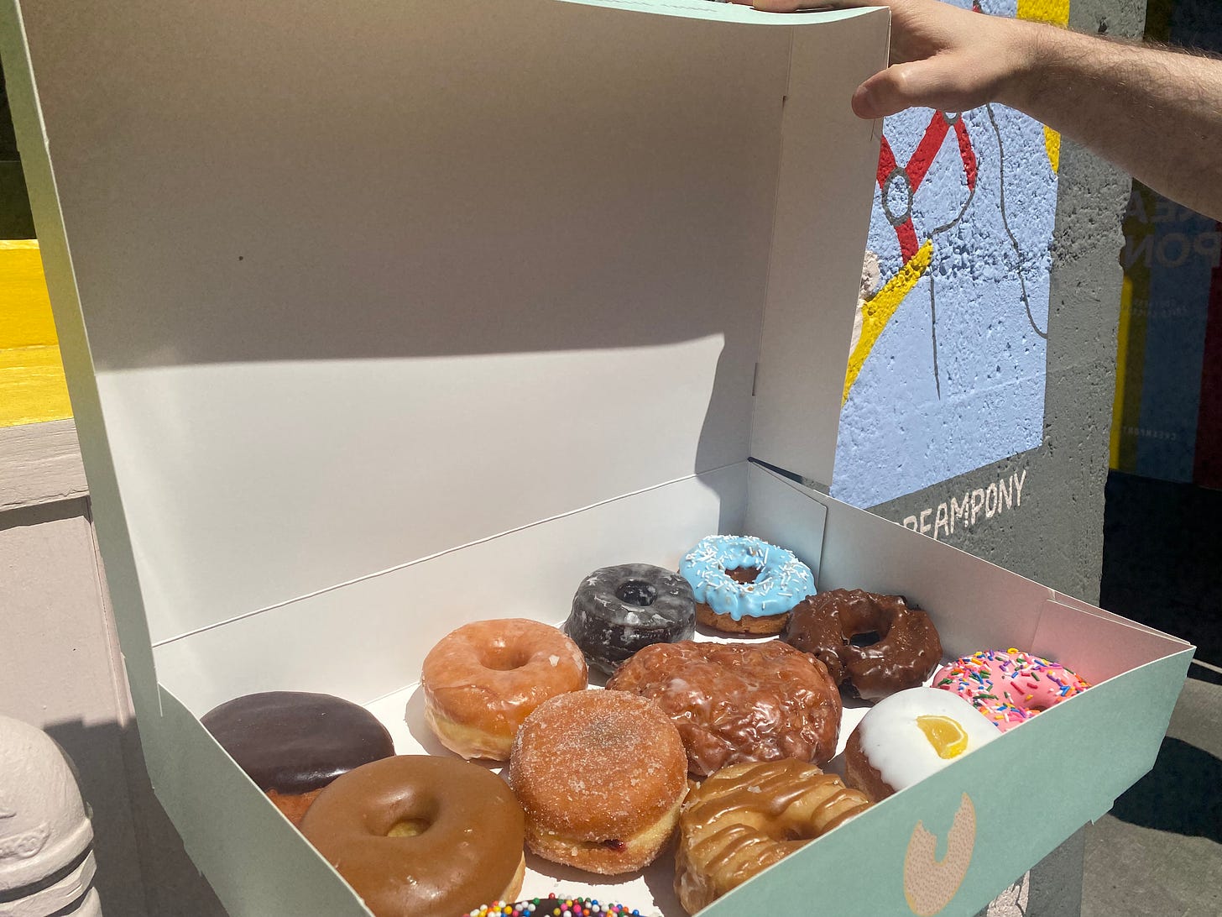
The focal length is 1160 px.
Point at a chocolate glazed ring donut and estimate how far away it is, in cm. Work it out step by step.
Pixel: (874, 659)
Endpoints: (791, 616), (940, 662)
Apparent span = sqrt((940 - 791)**2 + (662 - 616)**2) = 156 px
True span ~ 9.1 cm
Distance from the camera = focal length * true span / apparent span = 1160 * 9.1 / 156 = 67.7 cm
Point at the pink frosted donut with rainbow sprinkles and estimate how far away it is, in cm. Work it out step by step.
Pixel: (1008, 683)
Endpoints: (934, 678), (1088, 687)
Apparent span = sqrt((1088 - 934)**2 + (687 - 678)**2) = 154 px
True span ~ 8.4 cm
Distance from the camera = focal length * true span / apparent span = 1160 * 8.4 / 154 = 63.3 cm
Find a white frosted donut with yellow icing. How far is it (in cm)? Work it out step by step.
Pixel: (911, 740)
Endpoints: (844, 769), (975, 712)
Apparent span = sqrt((975 - 844)**2 + (769 - 712)**2) = 143 px
True span ~ 7.3 cm
Distance from the camera = focal length * true span / apparent span = 1160 * 7.3 / 143 = 59.2 cm
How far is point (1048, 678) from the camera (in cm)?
62.7
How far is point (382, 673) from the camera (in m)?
0.641
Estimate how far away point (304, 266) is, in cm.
56.5
